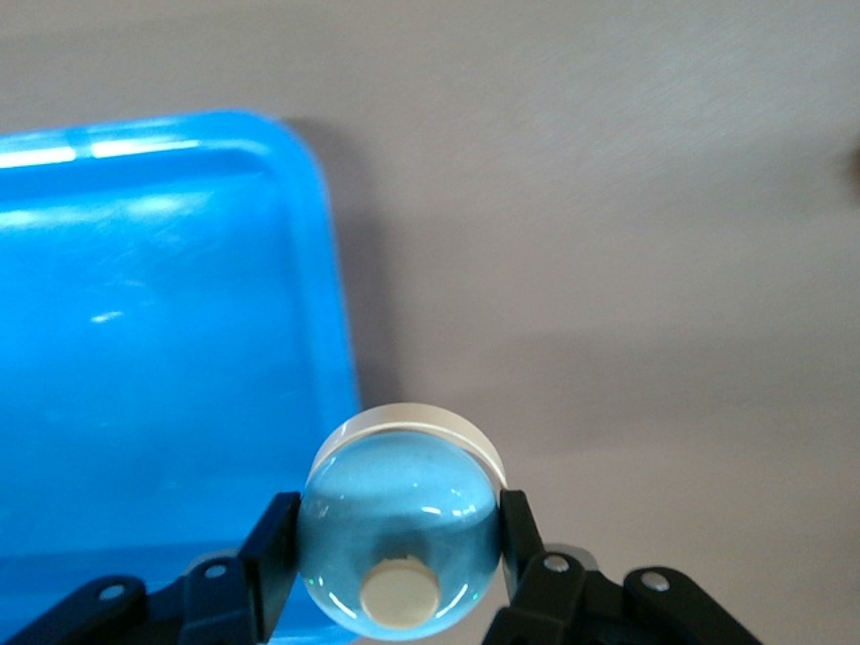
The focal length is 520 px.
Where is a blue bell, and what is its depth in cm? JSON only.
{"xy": [399, 531], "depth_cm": 12.8}
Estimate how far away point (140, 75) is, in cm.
22.5
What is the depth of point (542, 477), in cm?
27.5
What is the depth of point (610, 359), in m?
0.256
